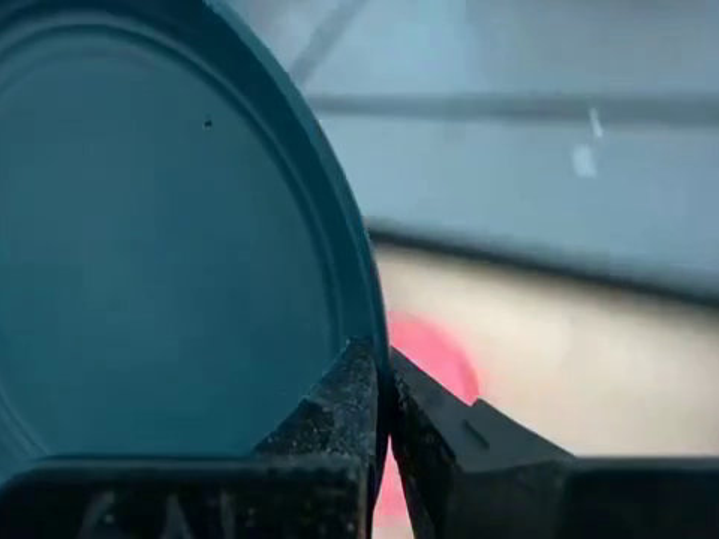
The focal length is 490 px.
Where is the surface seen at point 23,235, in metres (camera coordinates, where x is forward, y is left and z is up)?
(0.155, 0.114, 0.011)

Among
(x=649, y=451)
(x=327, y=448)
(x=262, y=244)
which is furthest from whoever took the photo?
(x=649, y=451)

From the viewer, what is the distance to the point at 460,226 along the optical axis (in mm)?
514

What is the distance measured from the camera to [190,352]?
5.54 inches

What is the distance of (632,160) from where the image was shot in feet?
1.632

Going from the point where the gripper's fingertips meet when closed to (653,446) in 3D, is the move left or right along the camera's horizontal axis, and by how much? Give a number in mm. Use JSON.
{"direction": "right", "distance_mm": 193}

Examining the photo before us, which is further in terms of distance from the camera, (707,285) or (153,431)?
(707,285)

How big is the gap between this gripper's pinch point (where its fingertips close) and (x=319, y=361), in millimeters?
20

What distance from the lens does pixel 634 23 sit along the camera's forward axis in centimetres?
61.3

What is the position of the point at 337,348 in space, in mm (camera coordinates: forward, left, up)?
(121, 6, -20)

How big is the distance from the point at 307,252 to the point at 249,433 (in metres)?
0.057

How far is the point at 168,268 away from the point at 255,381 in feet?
0.137

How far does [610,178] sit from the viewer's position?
49.3 centimetres

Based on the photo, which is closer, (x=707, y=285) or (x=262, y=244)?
(x=262, y=244)

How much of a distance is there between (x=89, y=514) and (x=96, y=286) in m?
0.131

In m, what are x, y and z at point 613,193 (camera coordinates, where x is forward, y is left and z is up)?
(0.481, -0.242, 0.072)

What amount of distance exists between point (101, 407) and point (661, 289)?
38.6cm

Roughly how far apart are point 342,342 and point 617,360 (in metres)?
0.324

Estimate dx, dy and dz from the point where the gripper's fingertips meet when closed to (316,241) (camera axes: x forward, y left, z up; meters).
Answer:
(0.010, 0.013, 0.026)

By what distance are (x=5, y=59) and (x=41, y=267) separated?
65mm

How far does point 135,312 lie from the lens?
0.146 m

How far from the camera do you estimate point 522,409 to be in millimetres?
375

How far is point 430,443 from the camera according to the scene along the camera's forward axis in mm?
68

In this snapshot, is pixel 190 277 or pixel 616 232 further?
pixel 616 232

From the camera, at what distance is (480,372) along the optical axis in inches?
15.85

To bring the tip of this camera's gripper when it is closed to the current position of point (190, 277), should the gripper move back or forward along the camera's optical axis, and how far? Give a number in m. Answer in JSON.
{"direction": "forward", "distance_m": 0.027}

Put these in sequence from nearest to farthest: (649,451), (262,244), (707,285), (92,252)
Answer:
(262,244)
(92,252)
(649,451)
(707,285)
